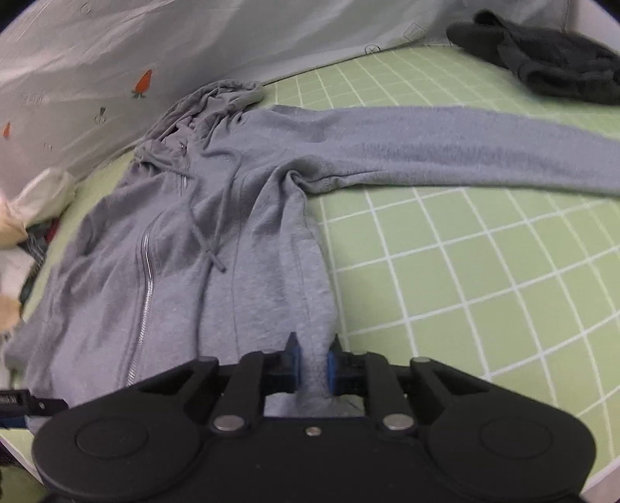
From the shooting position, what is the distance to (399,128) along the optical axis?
0.846ft

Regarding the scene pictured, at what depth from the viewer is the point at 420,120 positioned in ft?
0.851

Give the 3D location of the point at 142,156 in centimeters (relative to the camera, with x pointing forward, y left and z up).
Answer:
(36.8, 27.4, 17.9)

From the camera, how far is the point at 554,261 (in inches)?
5.70

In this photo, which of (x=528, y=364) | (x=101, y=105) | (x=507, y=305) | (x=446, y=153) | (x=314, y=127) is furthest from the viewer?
(x=101, y=105)

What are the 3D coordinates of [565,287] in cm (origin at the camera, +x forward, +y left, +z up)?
(13.4, -15.8, -1.1)

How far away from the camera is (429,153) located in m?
0.225

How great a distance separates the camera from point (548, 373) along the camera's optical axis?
113 mm

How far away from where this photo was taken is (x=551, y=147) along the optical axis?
0.632 ft

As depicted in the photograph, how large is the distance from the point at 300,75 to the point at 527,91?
373 millimetres

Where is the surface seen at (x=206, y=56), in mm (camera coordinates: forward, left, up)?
(381, 195, 379)

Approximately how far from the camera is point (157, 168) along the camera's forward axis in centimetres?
35.6

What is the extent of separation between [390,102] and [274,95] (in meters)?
0.201

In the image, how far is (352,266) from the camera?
186mm

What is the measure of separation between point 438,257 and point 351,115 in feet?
0.689

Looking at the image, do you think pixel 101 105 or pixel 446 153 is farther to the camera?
pixel 101 105

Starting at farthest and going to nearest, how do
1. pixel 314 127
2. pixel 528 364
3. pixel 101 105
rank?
pixel 101 105 → pixel 314 127 → pixel 528 364

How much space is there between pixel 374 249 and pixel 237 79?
453 millimetres

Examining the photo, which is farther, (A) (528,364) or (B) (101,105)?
(B) (101,105)

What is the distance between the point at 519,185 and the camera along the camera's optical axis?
0.184 meters

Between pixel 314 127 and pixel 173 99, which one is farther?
pixel 173 99

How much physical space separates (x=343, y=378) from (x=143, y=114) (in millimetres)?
612

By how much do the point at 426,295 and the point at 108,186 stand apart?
547mm
